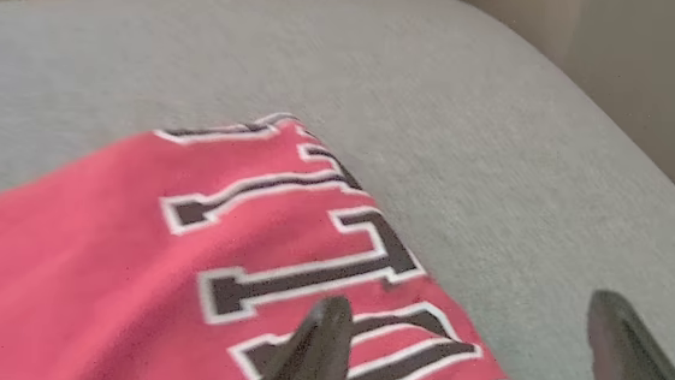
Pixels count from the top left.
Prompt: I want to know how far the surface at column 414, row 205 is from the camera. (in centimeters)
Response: about 22.8 centimeters

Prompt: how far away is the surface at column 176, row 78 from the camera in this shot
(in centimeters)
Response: about 28.7 centimeters

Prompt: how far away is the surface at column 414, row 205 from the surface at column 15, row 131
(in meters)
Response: about 0.152 meters

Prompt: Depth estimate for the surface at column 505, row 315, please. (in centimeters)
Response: about 18.6 centimeters

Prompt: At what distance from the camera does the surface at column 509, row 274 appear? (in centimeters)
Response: about 20.1 centimeters

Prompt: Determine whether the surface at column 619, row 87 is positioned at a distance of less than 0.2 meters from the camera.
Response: no

